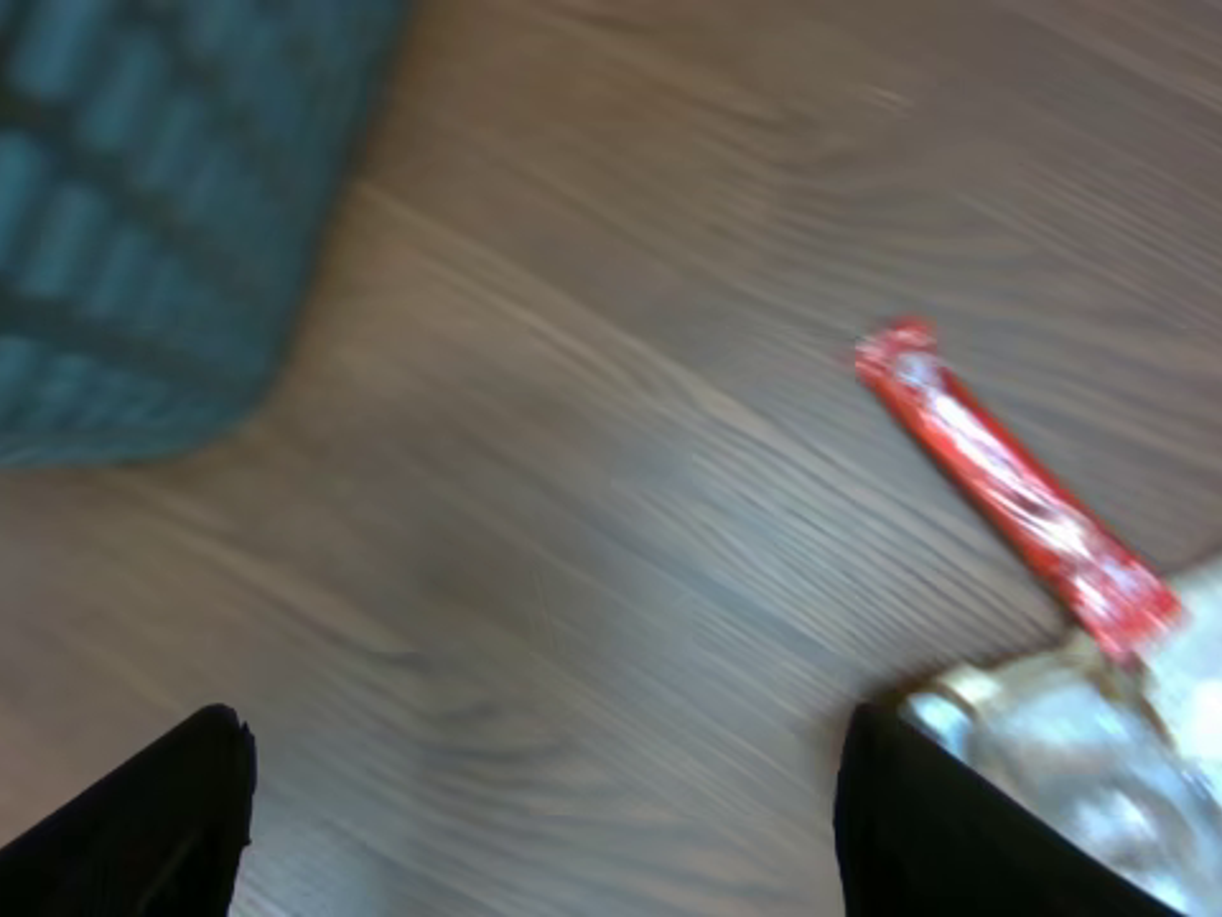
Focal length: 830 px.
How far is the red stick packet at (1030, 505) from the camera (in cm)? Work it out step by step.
Real size ≈ 16.6 cm
Edges: (873, 335), (1153, 638)
Size in the image = sqrt((1153 - 873)^2 + (638 - 335)^2) = 413 px
Distance = focal length * real size / size in the image = 830 * 16.6 / 413 = 33.4 cm
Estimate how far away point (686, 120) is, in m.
0.368
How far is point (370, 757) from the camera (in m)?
0.349
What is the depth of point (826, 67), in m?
0.368
